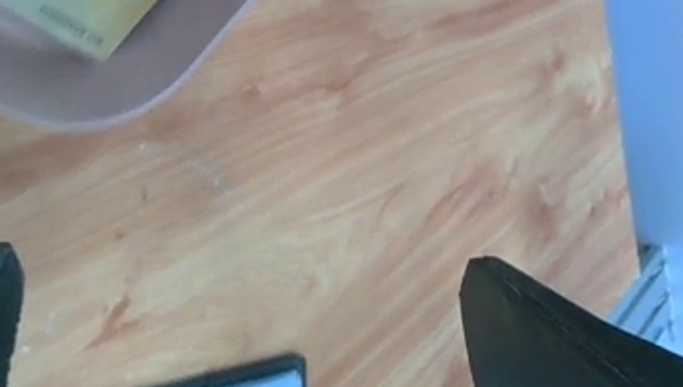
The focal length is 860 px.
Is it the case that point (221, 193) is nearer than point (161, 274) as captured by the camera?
No

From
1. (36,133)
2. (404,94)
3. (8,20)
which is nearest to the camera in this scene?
(8,20)

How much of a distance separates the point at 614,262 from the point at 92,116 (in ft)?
1.725

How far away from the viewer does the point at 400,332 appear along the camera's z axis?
44.5cm

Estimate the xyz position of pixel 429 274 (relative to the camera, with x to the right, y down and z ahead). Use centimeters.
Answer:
(4.5, 4.3, 46.8)

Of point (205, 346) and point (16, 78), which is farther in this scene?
point (205, 346)

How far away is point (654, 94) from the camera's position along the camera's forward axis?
0.748 meters

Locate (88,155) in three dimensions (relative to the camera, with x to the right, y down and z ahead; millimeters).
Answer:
(-87, -13, 285)

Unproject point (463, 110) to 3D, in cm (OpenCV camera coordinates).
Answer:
(6.8, -4.8, 49.8)

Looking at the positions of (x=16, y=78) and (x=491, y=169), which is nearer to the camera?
(x=16, y=78)

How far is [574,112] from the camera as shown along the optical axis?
627mm

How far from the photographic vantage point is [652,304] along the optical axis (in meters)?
0.768

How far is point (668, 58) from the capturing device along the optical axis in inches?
28.73

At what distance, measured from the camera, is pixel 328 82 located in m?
0.396

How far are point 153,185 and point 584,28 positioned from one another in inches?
17.07

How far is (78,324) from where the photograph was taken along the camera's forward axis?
0.283 meters

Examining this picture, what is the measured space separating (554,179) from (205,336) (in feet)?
1.112

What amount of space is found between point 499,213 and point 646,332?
0.959 feet

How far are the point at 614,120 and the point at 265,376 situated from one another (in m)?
0.439

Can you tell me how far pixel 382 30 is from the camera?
431mm

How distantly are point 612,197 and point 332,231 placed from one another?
361 millimetres

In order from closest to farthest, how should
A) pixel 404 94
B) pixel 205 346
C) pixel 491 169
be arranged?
pixel 205 346
pixel 404 94
pixel 491 169

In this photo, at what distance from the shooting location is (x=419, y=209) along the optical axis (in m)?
0.460
